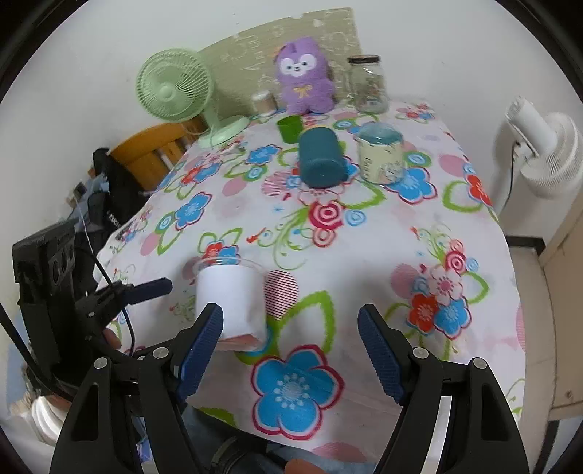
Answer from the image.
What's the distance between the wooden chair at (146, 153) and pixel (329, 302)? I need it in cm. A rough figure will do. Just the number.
100

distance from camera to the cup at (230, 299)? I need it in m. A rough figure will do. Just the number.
0.18

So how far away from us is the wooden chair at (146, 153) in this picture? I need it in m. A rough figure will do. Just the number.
0.78

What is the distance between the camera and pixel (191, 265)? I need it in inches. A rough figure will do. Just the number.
12

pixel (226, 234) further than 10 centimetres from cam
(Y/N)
Y

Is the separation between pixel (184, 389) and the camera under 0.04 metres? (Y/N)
N

